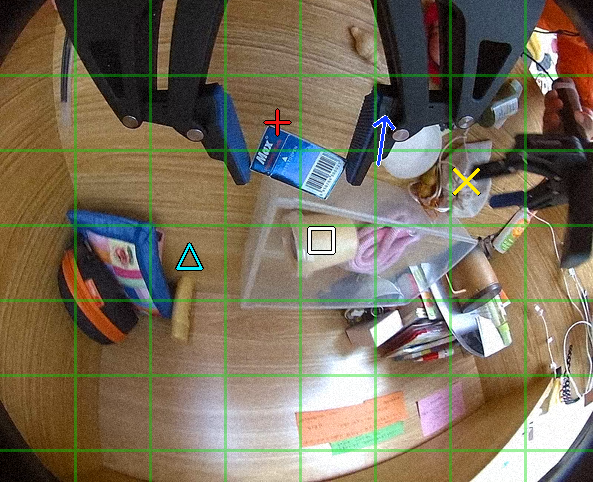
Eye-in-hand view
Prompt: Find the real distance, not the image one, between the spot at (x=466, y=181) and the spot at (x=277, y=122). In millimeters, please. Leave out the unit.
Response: 194

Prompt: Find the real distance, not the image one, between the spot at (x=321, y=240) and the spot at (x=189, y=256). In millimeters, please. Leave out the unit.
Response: 196

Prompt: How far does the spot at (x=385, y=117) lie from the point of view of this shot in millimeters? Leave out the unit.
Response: 70

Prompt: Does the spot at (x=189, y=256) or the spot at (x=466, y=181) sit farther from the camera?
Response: spot at (x=189, y=256)

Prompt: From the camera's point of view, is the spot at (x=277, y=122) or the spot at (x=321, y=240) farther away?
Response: spot at (x=321, y=240)

